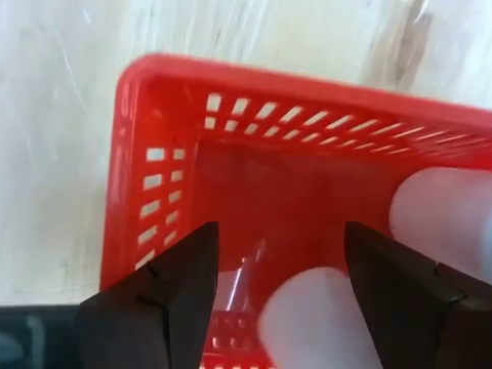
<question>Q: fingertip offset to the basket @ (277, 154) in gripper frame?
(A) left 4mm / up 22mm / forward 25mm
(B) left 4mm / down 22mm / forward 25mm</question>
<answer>A</answer>
